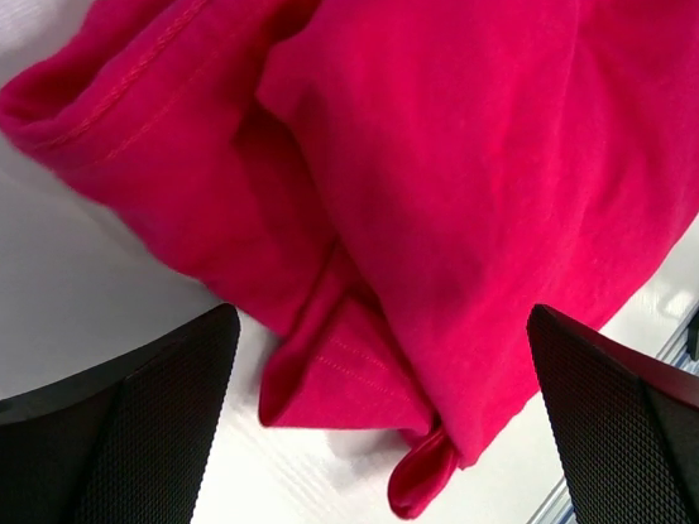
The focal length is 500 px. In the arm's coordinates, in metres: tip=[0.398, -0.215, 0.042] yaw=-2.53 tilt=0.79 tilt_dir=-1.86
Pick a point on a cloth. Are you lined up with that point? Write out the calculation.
Cloth: at (392, 149)
Going straight down, the gripper lands at: (377, 315)
Offset right in the image ≈ -0.006 m (measured parallel to the ground, though from here the point appears right of the landing spot)
Offset up in the image ≈ 0.053 m
Image right, in the arm's axes = (cos(yaw), sin(yaw)) = (cos(-2.53), sin(-2.53)) = (-0.819, -0.574)
Image up, in the arm's axes = (-sin(yaw), cos(yaw)) = (0.574, -0.819)
Move = offset right * image right + offset up * image up = -0.006 * (-0.819, -0.574) + 0.053 * (0.574, -0.819) = (0.035, -0.040) m
Target = tip + move = (0.398, -0.215) + (0.035, -0.040) = (0.433, -0.255) m
Length of the move = sqrt(0.035^2 + (-0.040)^2) = 0.053 m
Lined up (within 0.02 m)? 0.053 >= 0.02, so no
